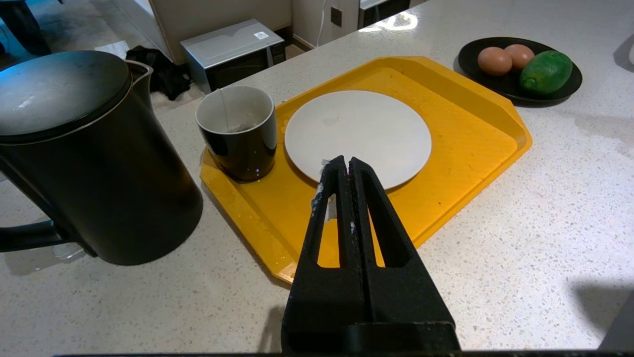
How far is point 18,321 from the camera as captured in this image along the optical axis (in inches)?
11.89

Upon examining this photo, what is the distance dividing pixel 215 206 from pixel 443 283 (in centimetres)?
27.5

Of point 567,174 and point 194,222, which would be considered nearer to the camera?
point 194,222

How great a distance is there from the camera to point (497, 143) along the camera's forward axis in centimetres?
47.3

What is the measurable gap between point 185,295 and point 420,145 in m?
0.347

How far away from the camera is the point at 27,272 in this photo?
1.092 feet

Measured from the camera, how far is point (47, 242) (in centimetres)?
31.4

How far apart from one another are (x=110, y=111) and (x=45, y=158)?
0.057m

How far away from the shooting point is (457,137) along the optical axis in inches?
19.03

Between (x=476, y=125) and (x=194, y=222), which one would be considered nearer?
(x=194, y=222)

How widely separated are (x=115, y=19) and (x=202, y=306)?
302.9cm

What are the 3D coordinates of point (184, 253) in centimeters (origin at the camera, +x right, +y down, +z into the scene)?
(-14.5, 7.7, 35.0)

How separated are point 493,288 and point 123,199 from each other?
37.2 cm

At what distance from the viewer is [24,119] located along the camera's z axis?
0.746 ft

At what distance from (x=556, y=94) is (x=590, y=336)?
38.7cm

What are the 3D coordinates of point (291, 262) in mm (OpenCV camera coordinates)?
(-26, 81, 327)

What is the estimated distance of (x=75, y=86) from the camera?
9.90 inches

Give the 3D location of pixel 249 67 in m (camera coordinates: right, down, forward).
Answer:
(-0.374, -0.638, 1.777)

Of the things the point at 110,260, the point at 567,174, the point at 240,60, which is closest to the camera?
the point at 110,260

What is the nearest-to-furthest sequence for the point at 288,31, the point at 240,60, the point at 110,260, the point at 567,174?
the point at 110,260 < the point at 567,174 < the point at 240,60 < the point at 288,31

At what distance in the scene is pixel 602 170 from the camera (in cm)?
43.6

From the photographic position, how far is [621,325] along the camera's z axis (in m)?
0.310
